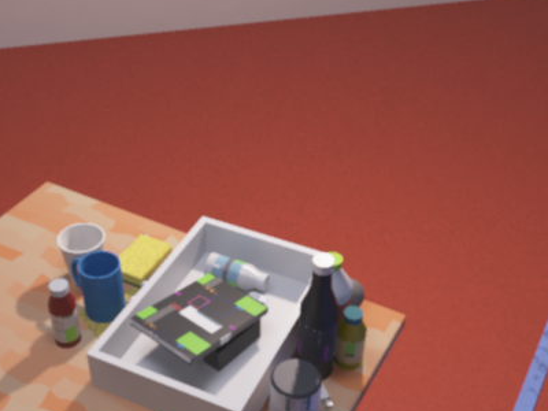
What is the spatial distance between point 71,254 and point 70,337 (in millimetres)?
152

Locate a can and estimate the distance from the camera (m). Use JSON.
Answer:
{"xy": [295, 400], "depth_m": 1.138}

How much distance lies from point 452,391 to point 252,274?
1.111m

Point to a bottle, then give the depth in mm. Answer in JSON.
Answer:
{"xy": [236, 273], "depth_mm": 1436}

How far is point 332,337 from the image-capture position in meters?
1.250

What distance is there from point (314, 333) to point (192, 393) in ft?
0.671

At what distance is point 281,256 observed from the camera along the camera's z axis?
1467 millimetres

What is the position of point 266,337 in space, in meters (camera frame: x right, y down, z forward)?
(-0.013, 0.223, 1.368)

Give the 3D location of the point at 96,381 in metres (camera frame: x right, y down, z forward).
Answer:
(-0.278, 0.276, 1.263)

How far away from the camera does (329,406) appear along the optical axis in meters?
1.249

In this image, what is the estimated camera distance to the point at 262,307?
4.415 ft

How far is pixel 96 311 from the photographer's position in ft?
4.494

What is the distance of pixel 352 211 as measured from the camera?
2972mm

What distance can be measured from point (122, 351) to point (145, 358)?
4.0 cm

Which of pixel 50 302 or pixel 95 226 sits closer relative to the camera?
pixel 50 302

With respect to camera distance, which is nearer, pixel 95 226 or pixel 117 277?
pixel 117 277

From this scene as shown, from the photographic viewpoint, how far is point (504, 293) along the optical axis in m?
2.645

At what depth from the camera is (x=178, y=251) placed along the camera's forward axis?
56.26 inches

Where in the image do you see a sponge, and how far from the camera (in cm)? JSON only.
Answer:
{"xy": [143, 259], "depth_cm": 148.2}
